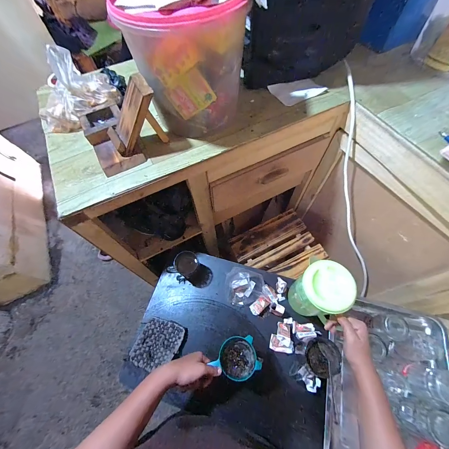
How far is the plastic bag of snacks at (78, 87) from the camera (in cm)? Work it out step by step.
Opposite edges: (62, 47), (62, 133)
True span ≈ 21.6 cm
Span in the image = 133 − 47 = 86 px
Focal length ≈ 220 px
Distance from the camera = focal length × true span ÷ span in the image = 220 × 21.6 ÷ 86 = 55.3 cm
